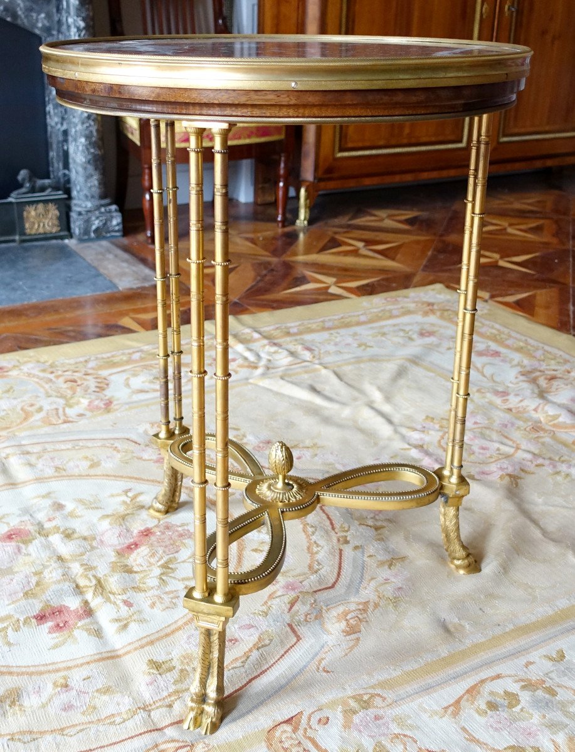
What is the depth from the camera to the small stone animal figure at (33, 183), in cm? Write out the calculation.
Edge pixels: (14, 190), (55, 190)
Physical span across the line of sight ≈ 14.5 cm
Apparent span = 55 - 14 = 41 px
Focal length ≈ 860 px
Depth = focal length · physical span / apparent span = 860 · 14.5 / 41 = 304.1 cm
